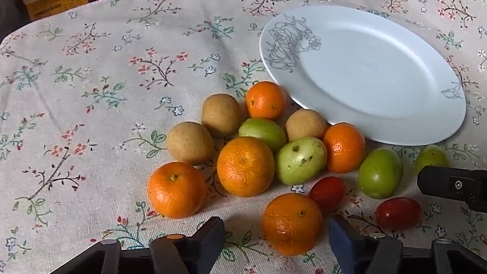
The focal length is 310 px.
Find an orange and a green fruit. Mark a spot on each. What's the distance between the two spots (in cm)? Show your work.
Orange: pixel (293, 223), depth ≈ 15.1 cm
Green fruit: pixel (382, 168), depth ≈ 18.2 cm
Difference across the image ≈ 6.2 cm
Depth difference = 18.2 - 15.1 = 3.1 cm
Straight-line distance = √(difference across the image² + depth difference²) = √(6.2² + 3.1²) = 6.9 cm
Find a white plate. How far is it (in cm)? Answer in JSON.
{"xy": [355, 66], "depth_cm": 27.7}
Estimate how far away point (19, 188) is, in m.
0.157
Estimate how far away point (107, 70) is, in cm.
23.8
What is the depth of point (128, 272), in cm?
8.7
